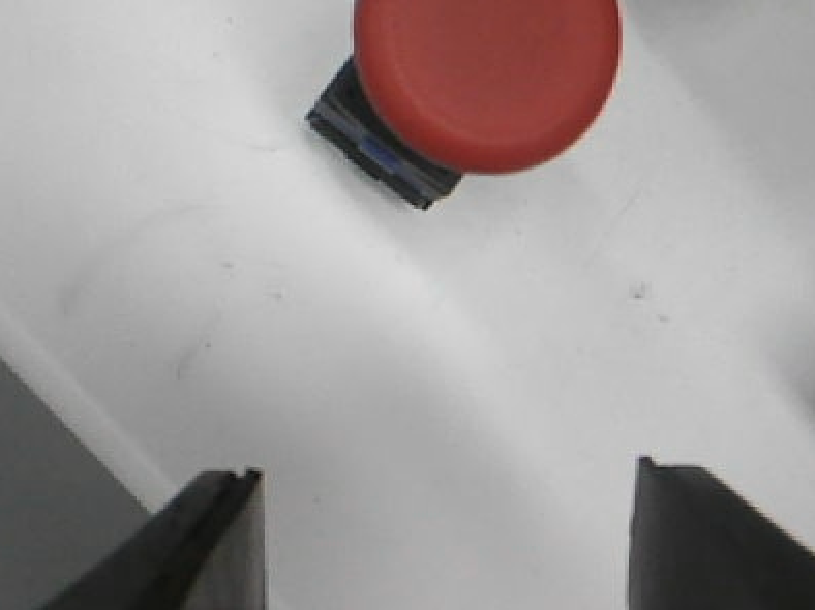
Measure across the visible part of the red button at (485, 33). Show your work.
Actual span ≈ 3.8 cm
Endpoints: (354, 33), (619, 33)
Span in pixels = 619 − 354 = 265 px
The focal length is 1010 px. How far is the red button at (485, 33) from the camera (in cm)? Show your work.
Depth = focal length × actual span ÷ span in pixels = 1010 × 3.8 ÷ 265 = 14.5 cm
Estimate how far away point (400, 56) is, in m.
0.137
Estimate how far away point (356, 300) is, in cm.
21.2
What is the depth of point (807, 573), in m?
0.092
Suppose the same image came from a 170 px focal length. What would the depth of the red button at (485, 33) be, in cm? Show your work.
Depth = focal length × actual span ÷ span in pixels = 170 × 3.8 ÷ 265 = 2.4 cm
